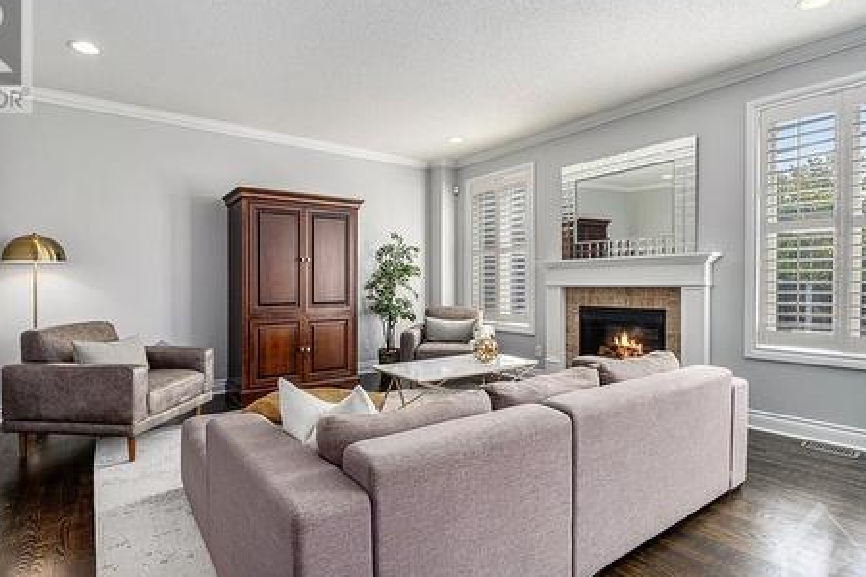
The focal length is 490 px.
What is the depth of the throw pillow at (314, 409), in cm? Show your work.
Edges: (278, 402), (378, 412)
Real size ~ 34.3 cm
Size in pixels = sqrt((378 - 278)**2 + (412 - 402)**2) = 100 px
Depth = focal length * real size / size in pixels = 490 * 34.3 / 100 = 168.1 cm
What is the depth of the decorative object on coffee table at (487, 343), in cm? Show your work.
Edges: (485, 323), (485, 363)
Real size ~ 32.0 cm
Size in pixels = 363 - 323 = 40 px
Depth = focal length * real size / size in pixels = 490 * 32.0 / 40 = 392.0 cm
